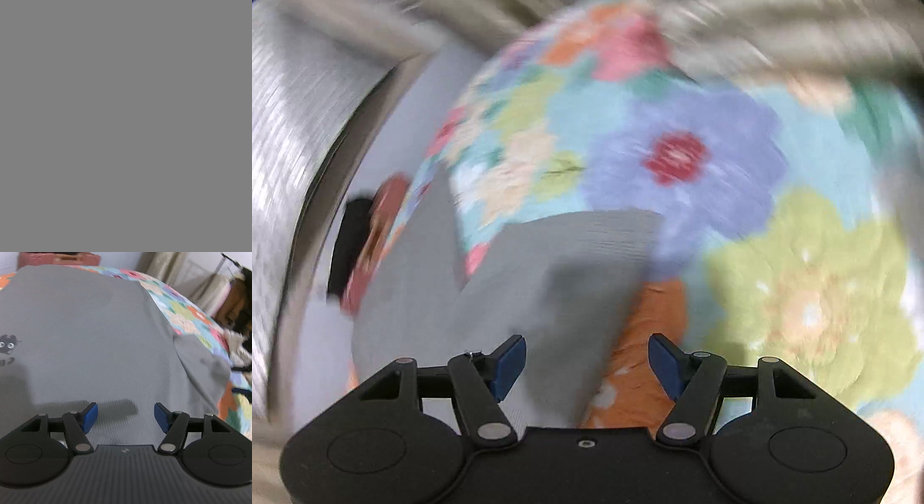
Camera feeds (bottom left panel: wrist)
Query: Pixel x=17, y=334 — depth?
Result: 175 millimeters.
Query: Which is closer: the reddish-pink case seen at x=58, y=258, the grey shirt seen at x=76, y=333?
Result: The grey shirt.
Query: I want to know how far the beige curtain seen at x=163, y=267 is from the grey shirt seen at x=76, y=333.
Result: 1190 millimeters.
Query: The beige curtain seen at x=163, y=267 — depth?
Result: 931 millimeters.
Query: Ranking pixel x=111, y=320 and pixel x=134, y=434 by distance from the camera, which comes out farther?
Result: Pixel x=111, y=320.
